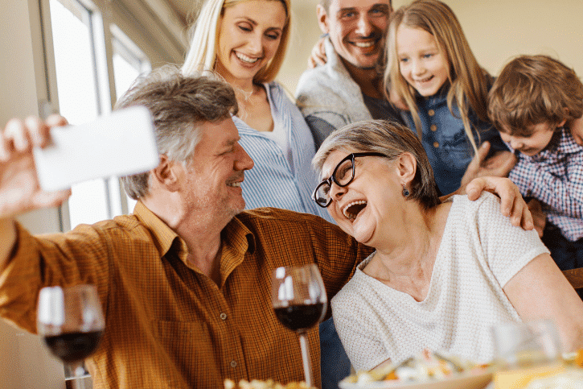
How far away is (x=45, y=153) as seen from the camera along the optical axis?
857 millimetres

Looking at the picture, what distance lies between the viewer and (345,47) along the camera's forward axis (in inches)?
94.8

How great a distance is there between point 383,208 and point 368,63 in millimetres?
967

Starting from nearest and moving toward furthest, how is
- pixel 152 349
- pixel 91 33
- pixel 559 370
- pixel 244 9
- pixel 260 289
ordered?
pixel 559 370 → pixel 152 349 → pixel 260 289 → pixel 244 9 → pixel 91 33

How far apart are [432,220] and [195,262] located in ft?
2.15

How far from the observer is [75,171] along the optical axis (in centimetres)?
84

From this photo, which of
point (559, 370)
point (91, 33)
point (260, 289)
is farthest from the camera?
point (91, 33)

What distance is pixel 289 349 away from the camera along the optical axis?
148 centimetres

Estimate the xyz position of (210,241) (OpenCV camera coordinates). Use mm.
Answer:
(-212, 122, 1554)

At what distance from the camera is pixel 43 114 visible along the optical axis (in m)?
1.83

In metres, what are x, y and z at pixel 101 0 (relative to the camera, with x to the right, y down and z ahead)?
(-0.87, -0.89, 2.74)

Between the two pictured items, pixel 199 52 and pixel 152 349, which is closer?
pixel 152 349

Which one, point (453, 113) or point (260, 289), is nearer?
point (260, 289)

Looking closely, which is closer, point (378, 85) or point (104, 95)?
point (378, 85)

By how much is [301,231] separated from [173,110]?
20.0 inches

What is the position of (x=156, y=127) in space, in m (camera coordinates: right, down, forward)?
(-0.34, -0.17, 1.51)

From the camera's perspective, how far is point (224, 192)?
152 cm

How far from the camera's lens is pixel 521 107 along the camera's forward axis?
7.24 ft

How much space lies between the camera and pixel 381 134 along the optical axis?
1.66 meters

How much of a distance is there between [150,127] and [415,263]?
3.19 ft

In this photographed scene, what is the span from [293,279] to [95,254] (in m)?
0.53

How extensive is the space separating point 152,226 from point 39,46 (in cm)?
82

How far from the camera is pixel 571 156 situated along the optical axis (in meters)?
2.19
